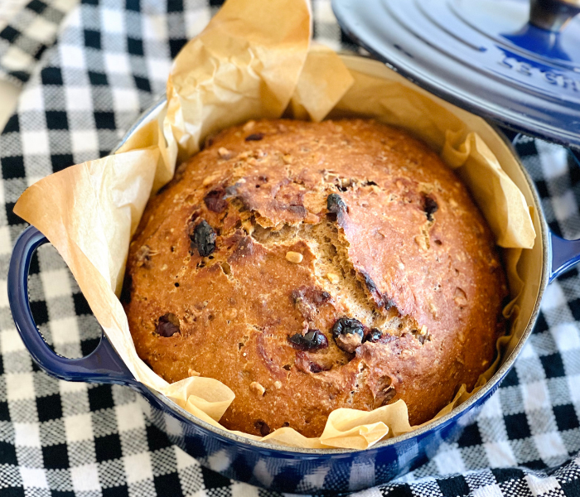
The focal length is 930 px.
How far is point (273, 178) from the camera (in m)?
0.522
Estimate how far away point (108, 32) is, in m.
0.660
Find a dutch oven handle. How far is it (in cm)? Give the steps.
Position in the image: (33, 337)
Edge pixels: (10, 259), (96, 382)
Apparent size = sqrt((96 - 10)^2 + (382 - 259)^2) = 150 px
Actual size ≈ 7.6 cm
Distance from the camera = focal length * actual size / apparent size = 930 * 7.6 / 150 = 47.1 cm
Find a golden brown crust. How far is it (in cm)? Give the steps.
Position in the image: (337, 275)
Edge pixels: (128, 262), (506, 291)
Apparent size = sqrt((506 - 128)^2 + (291 - 262)^2) = 379 px
Actual size ≈ 20.5 cm
Distance from the camera = focal length * actual size / apparent size = 930 * 20.5 / 379 = 50.3 cm
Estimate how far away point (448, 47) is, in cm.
53.2
